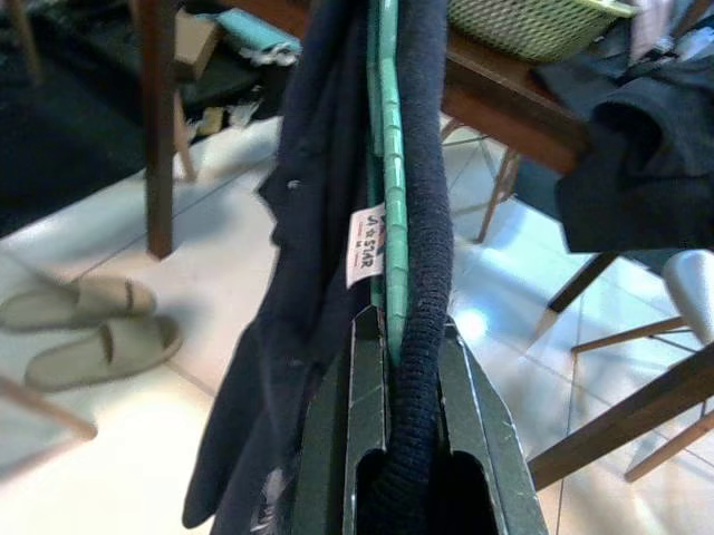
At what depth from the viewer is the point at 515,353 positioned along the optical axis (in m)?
1.153

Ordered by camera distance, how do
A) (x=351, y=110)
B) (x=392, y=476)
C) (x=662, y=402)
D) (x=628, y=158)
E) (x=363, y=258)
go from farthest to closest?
(x=662, y=402) → (x=628, y=158) → (x=351, y=110) → (x=363, y=258) → (x=392, y=476)

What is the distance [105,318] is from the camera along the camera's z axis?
2.977ft

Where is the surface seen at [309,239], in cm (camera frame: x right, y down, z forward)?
(-1.8, -1.0, 16.6)

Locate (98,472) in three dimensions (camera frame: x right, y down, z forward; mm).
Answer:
(-427, 336, 740)

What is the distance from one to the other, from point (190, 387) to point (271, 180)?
0.776 m

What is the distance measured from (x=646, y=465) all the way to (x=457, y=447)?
1.158 m

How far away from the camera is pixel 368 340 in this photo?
0.274ft

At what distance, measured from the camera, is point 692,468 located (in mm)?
1052

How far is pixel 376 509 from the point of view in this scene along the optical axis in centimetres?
6.5

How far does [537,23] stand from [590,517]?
37.21 inches

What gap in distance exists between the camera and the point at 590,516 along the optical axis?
941mm

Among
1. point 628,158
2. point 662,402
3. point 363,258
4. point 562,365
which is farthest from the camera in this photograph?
point 562,365

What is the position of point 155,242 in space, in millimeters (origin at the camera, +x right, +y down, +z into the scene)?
(-459, -56, 1020)

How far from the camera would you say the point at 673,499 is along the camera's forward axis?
995 mm

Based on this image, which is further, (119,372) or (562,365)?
(562,365)

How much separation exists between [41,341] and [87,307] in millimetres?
97

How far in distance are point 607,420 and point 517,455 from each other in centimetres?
83.8

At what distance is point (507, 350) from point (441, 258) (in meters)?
1.150

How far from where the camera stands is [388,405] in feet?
0.242

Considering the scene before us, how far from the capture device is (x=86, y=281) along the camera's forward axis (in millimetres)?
929

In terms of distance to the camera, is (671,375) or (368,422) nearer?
(368,422)
